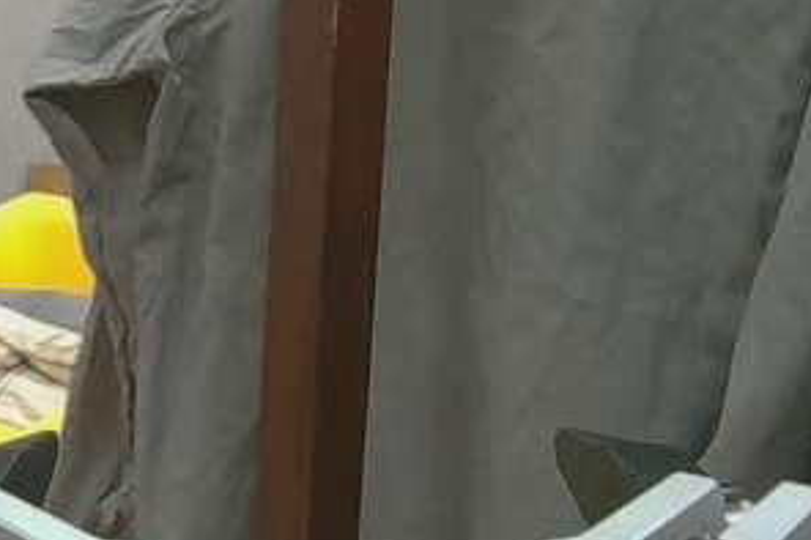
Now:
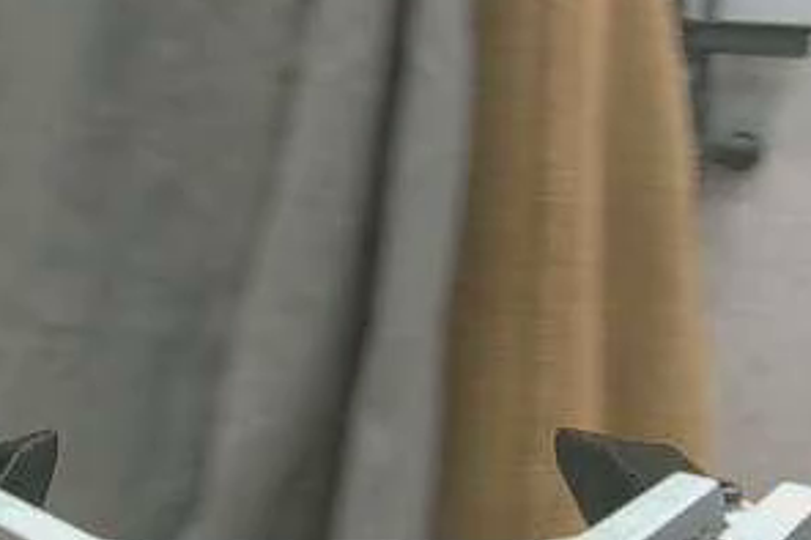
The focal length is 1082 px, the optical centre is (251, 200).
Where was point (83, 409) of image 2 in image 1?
[598, 370]
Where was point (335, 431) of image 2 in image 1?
out of view
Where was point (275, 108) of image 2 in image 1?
[772, 144]
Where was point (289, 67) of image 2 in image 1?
[786, 112]
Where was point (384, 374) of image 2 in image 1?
out of view
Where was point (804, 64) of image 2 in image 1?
out of view
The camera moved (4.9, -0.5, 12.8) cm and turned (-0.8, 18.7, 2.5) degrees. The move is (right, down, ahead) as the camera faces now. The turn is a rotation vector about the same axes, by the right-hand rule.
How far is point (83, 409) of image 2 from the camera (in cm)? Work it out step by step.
In image 1: (598, 370)
Lens distortion: small
Corrected for the turn = (598, 370) rotated by (0.8, -18.7, -2.5) degrees = (240, 340)
Parallax in x = 240 - 83 = 157 px
Pixels from centre = 240 - 251 = -11 px
Depth = (focal length × move right - pixels from centre × move ahead) / parallax = (1082 × 4.9 - (-11) × 12.8) / 157 = (5301.8 - (-140.8)) / 157 = 5442.6 / 157 = 34.7 cm
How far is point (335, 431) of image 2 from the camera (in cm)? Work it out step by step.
In image 1: out of view, so can't triangulate
Estimated depth ≈ 29.8 cm
